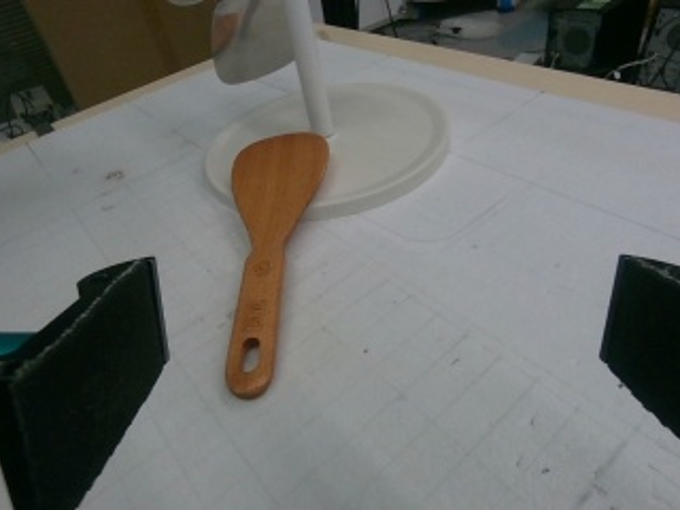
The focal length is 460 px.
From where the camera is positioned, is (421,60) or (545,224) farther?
(421,60)

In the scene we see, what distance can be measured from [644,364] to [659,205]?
0.836 feet

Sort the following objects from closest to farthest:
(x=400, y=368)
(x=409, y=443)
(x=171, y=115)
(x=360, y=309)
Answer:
(x=409, y=443) → (x=400, y=368) → (x=360, y=309) → (x=171, y=115)

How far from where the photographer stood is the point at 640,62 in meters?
1.459

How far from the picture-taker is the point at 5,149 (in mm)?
517

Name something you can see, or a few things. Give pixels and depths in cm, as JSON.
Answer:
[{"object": "spatula", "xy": [268, 245], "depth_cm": 28.6}]

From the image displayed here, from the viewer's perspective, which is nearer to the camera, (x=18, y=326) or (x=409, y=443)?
(x=409, y=443)

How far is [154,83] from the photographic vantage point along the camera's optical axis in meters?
0.621

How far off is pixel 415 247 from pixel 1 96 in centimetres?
262.4

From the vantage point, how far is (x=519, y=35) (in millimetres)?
2311

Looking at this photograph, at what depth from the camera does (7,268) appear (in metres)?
0.338

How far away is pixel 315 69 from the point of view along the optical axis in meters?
0.355

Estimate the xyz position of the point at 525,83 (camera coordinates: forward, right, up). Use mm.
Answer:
(437, 176, 162)

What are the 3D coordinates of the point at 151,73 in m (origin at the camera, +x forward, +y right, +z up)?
(1.769, -0.728, 0.704)

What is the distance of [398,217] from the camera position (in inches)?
12.31

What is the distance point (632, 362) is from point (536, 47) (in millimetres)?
2447

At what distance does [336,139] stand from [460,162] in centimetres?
10.4

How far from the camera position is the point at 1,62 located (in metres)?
2.117
